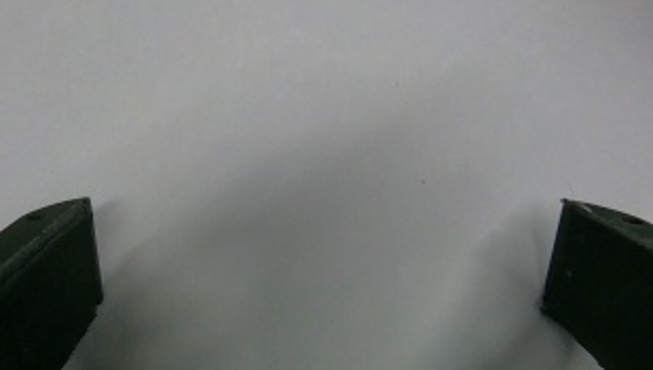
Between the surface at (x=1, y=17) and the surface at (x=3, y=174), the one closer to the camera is the surface at (x=3, y=174).
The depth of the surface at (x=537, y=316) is 11 cm.
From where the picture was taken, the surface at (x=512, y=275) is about 11 cm away.
